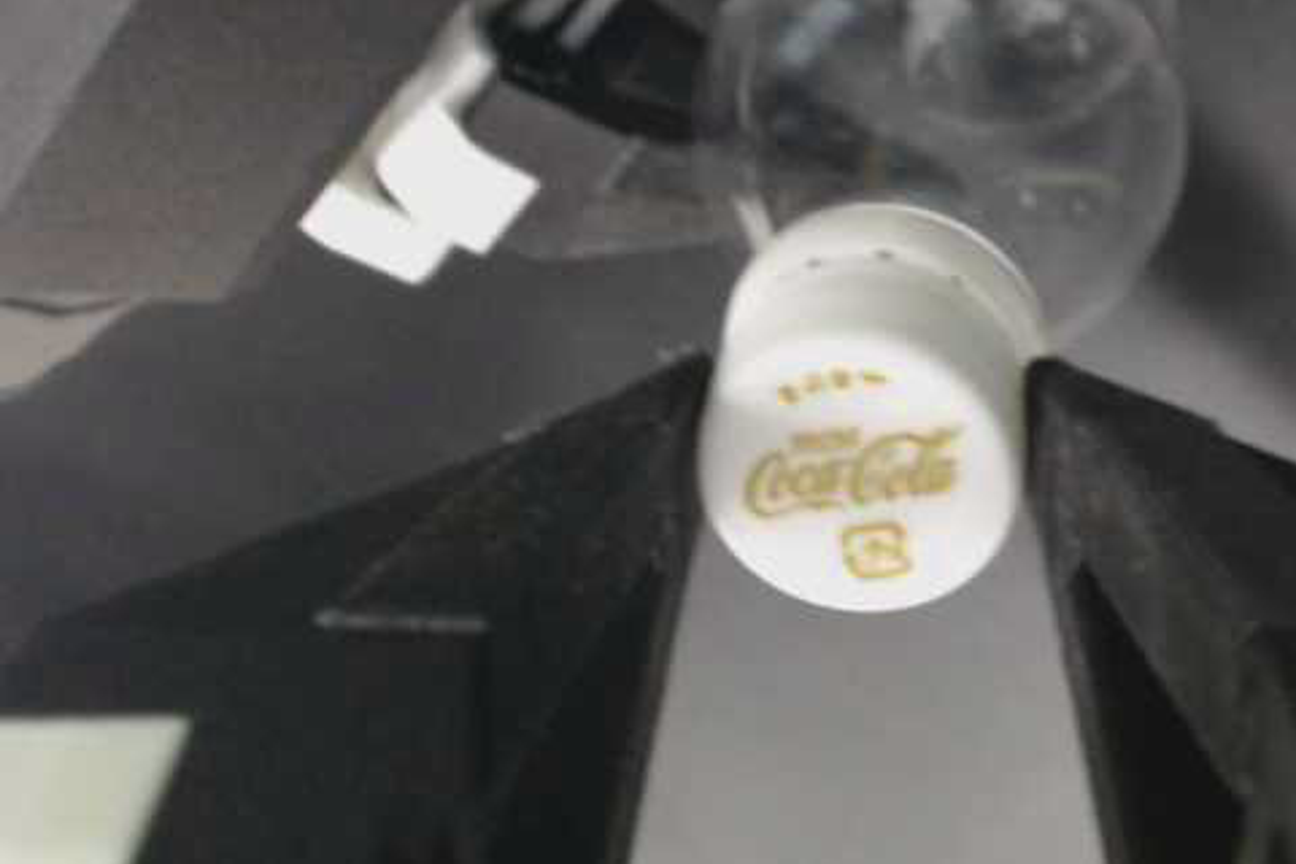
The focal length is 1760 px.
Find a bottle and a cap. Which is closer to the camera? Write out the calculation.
Bottle: at (946, 117), depth: about 22.1 cm
Cap: at (859, 460), depth: about 16.8 cm
Comparison: 16.8 < 22.1
Closer to the camera: cap
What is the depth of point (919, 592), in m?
0.176
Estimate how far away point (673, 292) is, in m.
0.391
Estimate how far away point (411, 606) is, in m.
0.093
